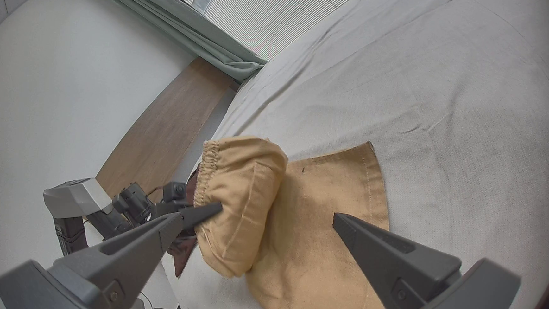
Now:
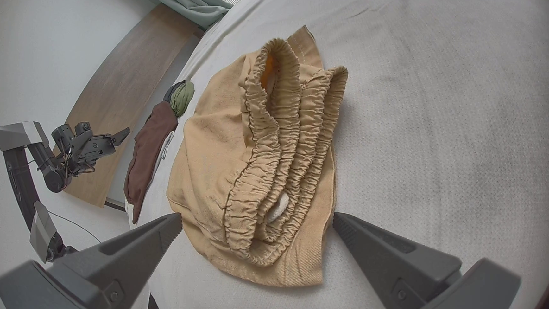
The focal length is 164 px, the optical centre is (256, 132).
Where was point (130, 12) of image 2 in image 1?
[171, 64]
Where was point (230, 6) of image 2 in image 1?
[264, 62]
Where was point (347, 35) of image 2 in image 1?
[402, 153]
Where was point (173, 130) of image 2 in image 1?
hidden
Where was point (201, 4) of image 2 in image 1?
[237, 60]
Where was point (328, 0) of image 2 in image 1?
[380, 100]
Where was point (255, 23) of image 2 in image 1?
[303, 100]
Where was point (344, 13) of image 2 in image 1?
[398, 124]
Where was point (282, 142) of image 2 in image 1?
hidden
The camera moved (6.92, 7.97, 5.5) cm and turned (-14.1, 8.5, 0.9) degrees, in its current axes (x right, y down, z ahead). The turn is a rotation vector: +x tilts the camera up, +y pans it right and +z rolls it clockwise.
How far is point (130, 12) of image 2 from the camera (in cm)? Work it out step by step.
In image 1: (171, 64)
Lens distortion: too large to triangulate
Estimated depth ≈ 85.8 cm
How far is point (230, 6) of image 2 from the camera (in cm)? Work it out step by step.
In image 1: (264, 62)
Lens distortion: too large to triangulate
Estimated depth ≈ 103.6 cm
